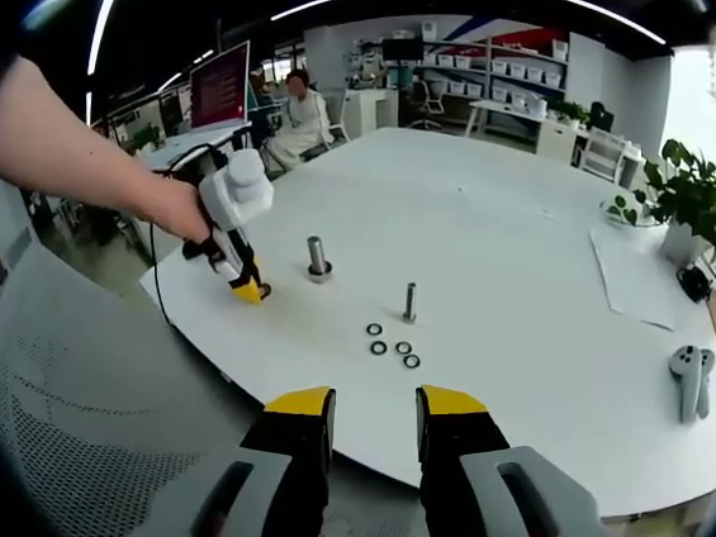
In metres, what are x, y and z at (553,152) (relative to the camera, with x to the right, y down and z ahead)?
(2.124, -1.281, 2.138)

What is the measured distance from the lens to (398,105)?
378.2 centimetres

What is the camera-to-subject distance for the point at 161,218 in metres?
0.23

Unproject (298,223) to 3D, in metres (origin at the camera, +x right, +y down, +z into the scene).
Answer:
(-0.120, -0.091, 0.523)

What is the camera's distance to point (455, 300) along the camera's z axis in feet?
1.12

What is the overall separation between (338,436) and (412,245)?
0.32m

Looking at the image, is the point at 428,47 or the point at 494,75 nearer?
the point at 494,75

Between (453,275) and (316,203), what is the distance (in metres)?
0.35

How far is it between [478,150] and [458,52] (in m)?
5.42

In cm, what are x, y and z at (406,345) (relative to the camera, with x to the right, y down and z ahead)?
(5.6, 8.9, 29.8)

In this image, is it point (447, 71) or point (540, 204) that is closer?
point (540, 204)

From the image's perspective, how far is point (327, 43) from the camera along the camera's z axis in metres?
4.08

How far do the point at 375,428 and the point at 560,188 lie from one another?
0.83m

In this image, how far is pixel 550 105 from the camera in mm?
2243

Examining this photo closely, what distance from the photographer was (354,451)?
209mm

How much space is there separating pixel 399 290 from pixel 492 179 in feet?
1.68

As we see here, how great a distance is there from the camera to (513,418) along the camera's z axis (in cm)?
21.0

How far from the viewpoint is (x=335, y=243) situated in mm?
459

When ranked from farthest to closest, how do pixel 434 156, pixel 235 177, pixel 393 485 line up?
1. pixel 434 156
2. pixel 235 177
3. pixel 393 485

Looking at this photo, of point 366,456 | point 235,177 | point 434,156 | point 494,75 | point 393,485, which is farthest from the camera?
point 494,75

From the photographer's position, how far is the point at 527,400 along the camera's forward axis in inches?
8.68

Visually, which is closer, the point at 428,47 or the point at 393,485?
the point at 393,485

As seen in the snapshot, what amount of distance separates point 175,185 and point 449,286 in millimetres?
374
